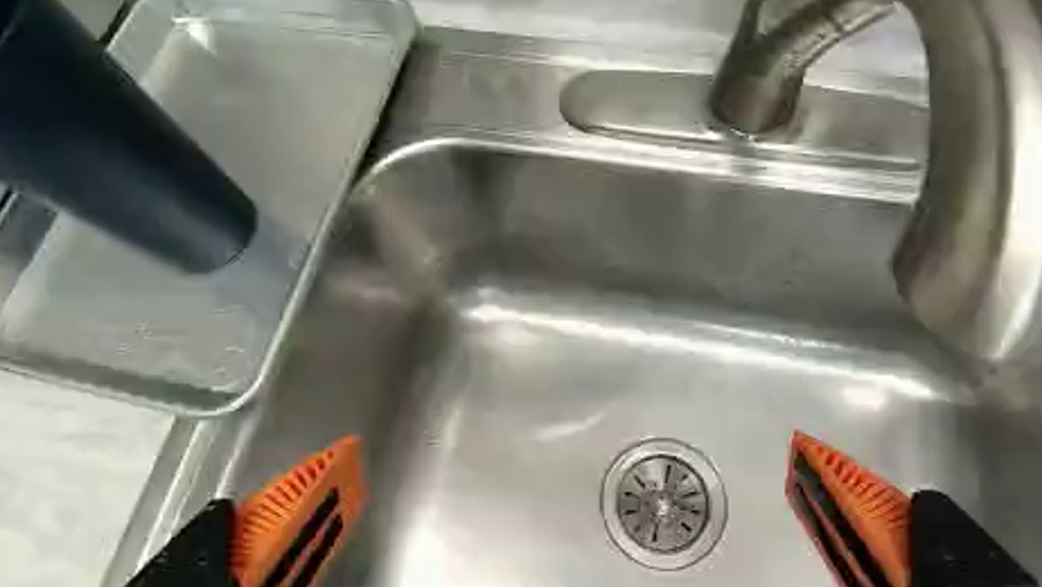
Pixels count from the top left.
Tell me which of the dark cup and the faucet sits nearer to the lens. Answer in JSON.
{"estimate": "faucet"}

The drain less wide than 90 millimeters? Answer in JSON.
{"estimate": false}

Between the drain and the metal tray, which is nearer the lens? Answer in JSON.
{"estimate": "metal tray"}

